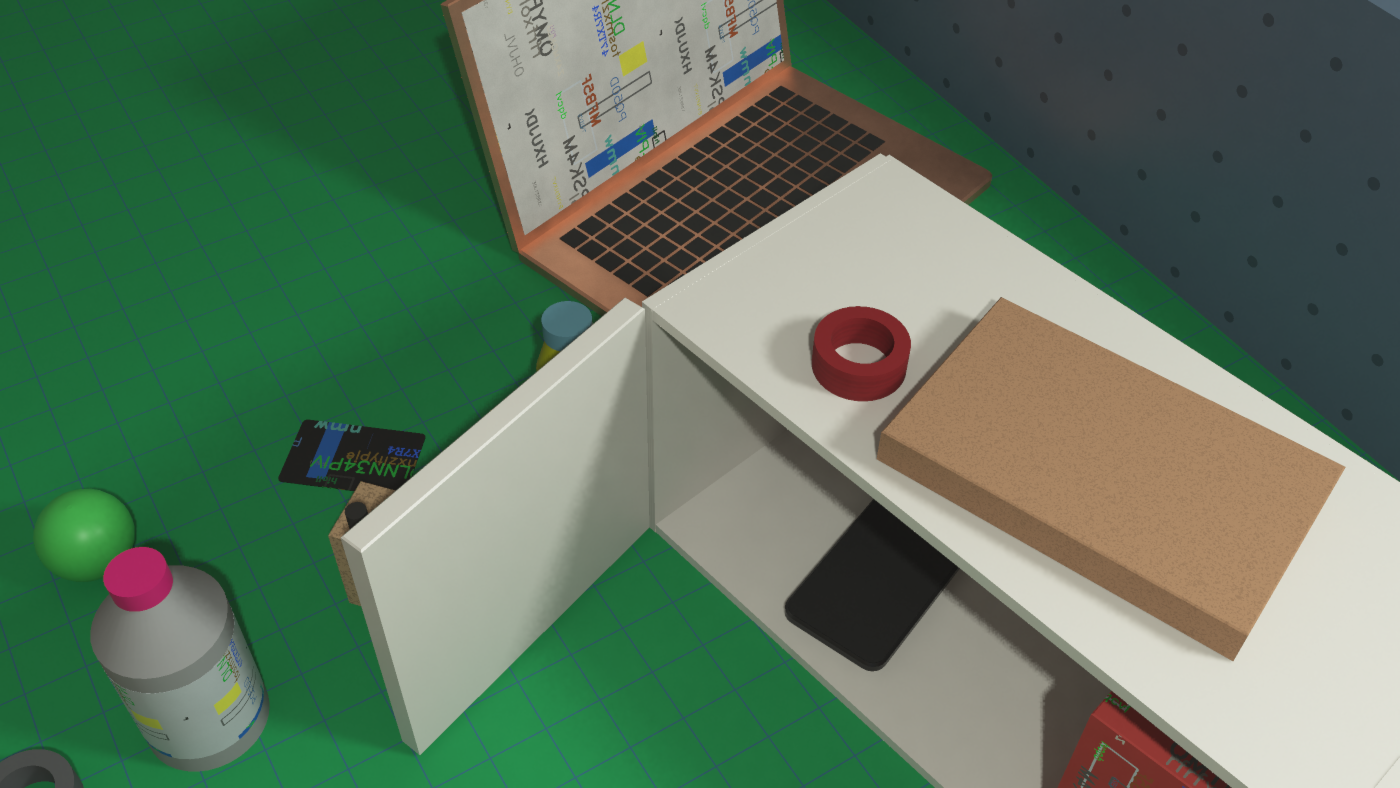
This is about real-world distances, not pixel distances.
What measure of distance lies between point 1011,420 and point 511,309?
0.466 metres

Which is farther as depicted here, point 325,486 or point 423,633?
point 325,486

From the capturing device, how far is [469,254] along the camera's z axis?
1064mm

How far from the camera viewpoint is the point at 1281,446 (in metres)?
0.659

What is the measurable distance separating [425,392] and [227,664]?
280 millimetres

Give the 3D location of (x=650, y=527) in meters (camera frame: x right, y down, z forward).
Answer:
(-0.032, 0.086, 0.896)

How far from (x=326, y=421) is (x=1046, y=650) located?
1.624ft

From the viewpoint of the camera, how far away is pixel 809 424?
2.272ft

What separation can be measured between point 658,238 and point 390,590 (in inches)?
17.98

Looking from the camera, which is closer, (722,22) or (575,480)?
(575,480)

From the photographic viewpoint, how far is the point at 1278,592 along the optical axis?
63.1 cm

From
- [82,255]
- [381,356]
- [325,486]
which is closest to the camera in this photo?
[325,486]

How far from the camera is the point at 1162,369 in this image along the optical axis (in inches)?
28.37

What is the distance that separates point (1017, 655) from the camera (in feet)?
2.721

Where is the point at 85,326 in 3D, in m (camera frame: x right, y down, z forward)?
(-0.444, -0.049, 1.008)

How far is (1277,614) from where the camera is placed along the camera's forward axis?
62.3cm

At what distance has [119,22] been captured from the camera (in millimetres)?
1259
